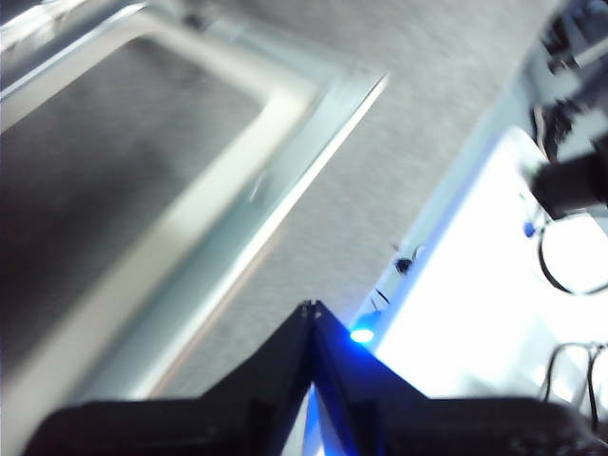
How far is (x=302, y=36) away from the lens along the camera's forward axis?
37.1cm

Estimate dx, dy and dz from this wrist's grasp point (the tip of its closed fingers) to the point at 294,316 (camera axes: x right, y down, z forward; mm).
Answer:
(-6, -6, -5)

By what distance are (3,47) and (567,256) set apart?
549mm

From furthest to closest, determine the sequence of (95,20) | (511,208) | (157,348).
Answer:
1. (511,208)
2. (95,20)
3. (157,348)

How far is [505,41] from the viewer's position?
527 millimetres

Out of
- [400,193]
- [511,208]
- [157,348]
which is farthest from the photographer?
[511,208]

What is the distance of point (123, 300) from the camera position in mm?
265

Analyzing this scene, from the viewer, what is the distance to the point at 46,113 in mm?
264

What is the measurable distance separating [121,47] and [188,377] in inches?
8.83

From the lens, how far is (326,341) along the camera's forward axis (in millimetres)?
101

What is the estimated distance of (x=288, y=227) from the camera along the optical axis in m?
0.33

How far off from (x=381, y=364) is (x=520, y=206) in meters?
0.45

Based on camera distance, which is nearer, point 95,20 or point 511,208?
point 95,20

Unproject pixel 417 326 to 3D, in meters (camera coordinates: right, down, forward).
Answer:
(0.094, 0.086, 0.380)

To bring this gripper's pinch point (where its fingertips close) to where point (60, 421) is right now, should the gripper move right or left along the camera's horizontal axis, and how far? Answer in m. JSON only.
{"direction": "left", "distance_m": 0.033}

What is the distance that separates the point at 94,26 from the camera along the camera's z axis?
0.26m

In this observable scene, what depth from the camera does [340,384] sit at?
8.3cm

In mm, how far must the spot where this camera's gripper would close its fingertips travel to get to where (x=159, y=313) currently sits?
163

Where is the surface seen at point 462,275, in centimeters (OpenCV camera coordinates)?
(14.7, 4.5, 42.0)

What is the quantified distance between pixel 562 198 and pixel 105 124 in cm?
45.1

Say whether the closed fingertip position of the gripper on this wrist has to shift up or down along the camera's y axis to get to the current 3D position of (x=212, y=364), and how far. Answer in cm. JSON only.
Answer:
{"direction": "down", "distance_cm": 6.0}

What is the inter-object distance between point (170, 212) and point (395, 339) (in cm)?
21.0

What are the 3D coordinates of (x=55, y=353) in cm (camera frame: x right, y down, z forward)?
(-14.4, 7.1, 24.4)

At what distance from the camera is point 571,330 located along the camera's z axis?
484 millimetres

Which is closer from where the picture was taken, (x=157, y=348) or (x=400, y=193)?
(x=157, y=348)

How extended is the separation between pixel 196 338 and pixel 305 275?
0.09 m
